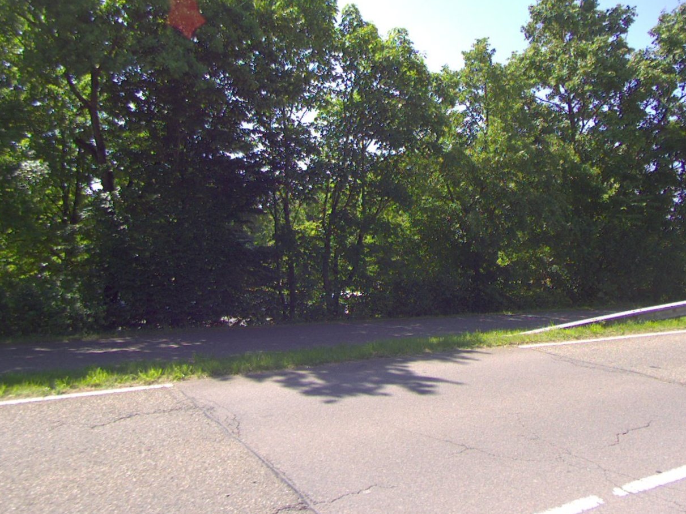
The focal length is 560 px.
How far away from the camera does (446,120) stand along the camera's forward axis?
1589 centimetres

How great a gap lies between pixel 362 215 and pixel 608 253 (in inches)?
391

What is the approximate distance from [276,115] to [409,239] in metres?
5.33

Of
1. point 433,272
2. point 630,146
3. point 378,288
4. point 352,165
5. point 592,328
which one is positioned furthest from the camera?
point 630,146

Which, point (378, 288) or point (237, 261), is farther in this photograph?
point (378, 288)

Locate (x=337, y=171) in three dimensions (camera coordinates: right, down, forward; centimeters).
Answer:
(-15, -197, 1331)

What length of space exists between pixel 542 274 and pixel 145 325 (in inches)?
542

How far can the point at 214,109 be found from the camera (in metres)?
12.9

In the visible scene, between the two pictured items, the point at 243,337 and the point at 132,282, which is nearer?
the point at 243,337

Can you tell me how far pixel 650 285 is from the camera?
2114 centimetres

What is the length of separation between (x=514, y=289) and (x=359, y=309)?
6630 mm

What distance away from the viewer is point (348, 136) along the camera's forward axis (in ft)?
51.6

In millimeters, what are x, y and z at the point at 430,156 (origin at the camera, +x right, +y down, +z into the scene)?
(2657, -2981, 17276)

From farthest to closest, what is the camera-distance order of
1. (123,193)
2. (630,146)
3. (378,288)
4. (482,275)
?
(630,146) > (482,275) > (378,288) > (123,193)

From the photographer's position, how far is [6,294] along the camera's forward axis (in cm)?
1028

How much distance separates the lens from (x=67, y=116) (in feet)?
40.3

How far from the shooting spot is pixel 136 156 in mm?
11620

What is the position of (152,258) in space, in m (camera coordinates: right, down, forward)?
(-4.07, 0.04, 11.63)

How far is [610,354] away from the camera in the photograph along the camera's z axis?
7567 mm

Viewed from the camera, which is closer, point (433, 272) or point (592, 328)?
point (592, 328)

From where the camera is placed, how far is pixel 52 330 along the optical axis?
33.9ft

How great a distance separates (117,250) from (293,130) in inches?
200

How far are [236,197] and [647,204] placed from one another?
13.5 m
